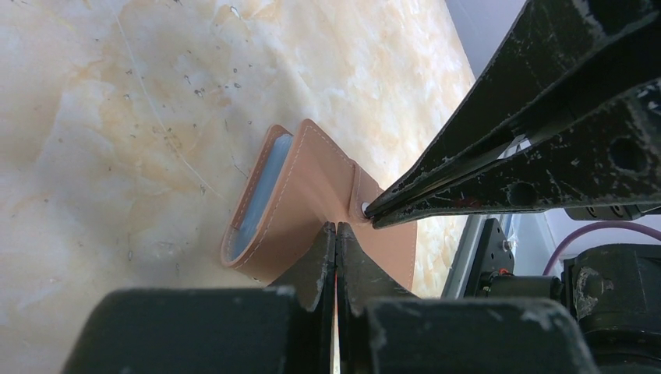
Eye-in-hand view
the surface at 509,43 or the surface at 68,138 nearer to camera surface at 509,43
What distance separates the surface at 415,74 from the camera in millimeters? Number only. 308
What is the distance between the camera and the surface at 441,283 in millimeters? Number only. 279
